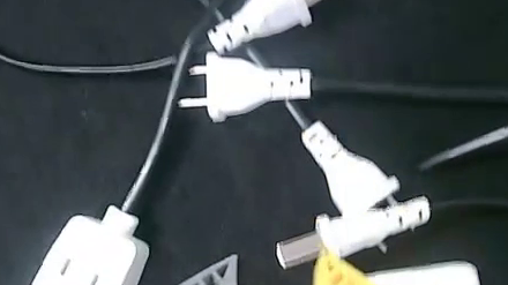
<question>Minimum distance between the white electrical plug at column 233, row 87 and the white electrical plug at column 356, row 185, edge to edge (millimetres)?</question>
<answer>10mm.</answer>
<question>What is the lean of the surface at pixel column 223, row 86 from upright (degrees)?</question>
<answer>77°.</answer>
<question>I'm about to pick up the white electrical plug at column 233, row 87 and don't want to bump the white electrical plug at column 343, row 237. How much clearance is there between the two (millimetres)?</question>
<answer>45mm.</answer>
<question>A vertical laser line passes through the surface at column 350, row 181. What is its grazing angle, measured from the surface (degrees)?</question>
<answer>81°.</answer>
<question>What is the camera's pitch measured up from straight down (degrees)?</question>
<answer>13°.</answer>
